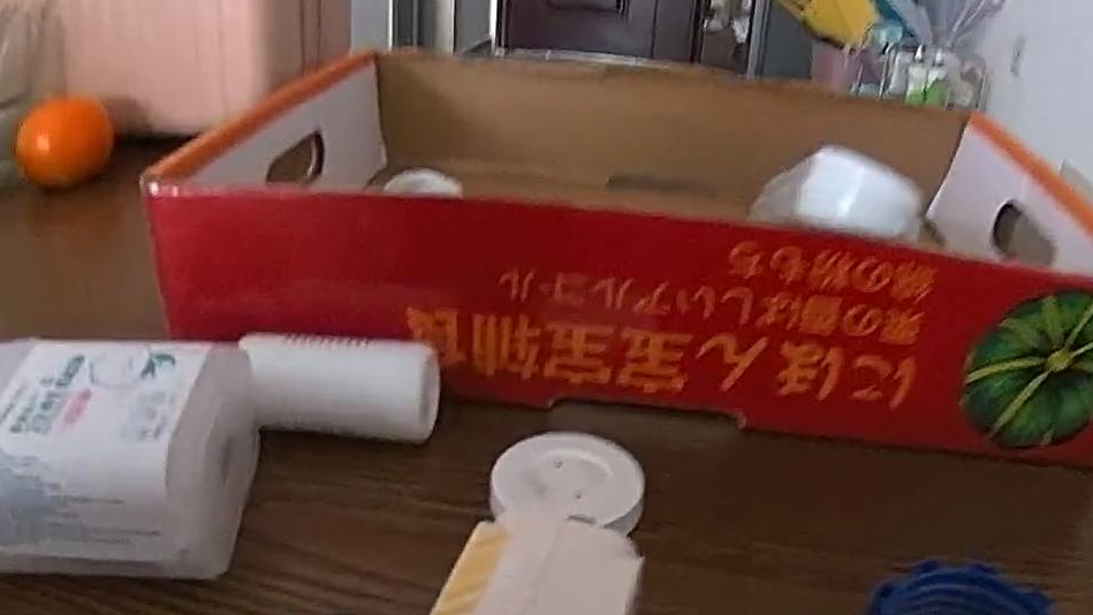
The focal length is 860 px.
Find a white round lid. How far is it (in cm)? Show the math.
Pixel: (567, 483)
Opposite edges: (491, 469), (645, 489)
Size in the image = √((645 − 491)² + (489 − 469)²) = 155 px
Real size ≈ 4.2 cm
Depth = focal length × real size / size in the image = 860 × 4.2 / 155 = 23.3 cm
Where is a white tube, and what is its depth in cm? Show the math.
Pixel: (342, 389)
Opposite edges: (335, 435), (340, 339)
Size in the image = √((340 − 335)² + (435 − 339)²) = 96 px
Real size ≈ 2.7 cm
Depth = focal length × real size / size in the image = 860 × 2.7 / 96 = 24.2 cm
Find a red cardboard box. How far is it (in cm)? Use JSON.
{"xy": [665, 332], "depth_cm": 24.7}
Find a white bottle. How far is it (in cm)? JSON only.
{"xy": [66, 471], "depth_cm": 16.9}
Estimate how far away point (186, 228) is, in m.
0.237
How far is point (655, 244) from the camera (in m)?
0.231
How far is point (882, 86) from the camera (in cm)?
187.9
